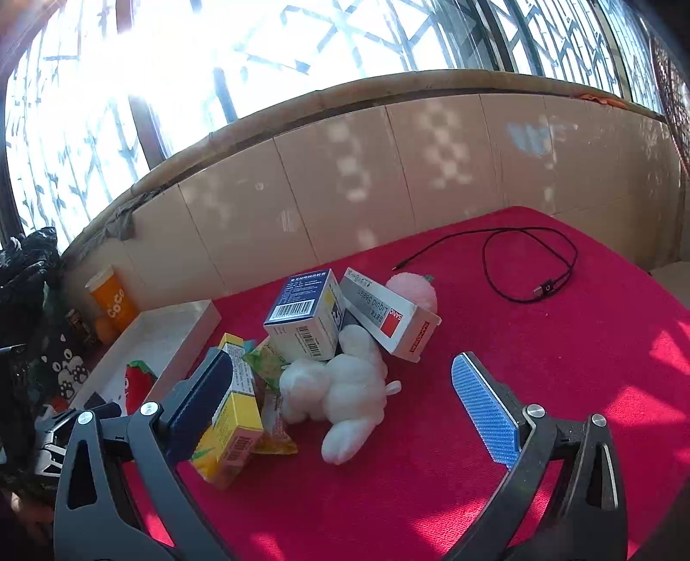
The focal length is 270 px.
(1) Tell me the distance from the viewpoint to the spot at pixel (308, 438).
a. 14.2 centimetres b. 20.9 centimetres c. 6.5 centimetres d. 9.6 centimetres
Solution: b. 20.9 centimetres
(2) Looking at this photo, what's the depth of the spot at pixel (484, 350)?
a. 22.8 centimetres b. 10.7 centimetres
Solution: a. 22.8 centimetres
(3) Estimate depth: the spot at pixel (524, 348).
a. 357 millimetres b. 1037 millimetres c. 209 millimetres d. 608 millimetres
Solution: c. 209 millimetres
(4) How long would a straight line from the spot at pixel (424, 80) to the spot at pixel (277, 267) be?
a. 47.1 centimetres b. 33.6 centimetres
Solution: a. 47.1 centimetres
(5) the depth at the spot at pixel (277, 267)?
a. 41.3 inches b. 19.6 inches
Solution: b. 19.6 inches
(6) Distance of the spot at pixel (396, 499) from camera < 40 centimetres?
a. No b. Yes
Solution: b. Yes
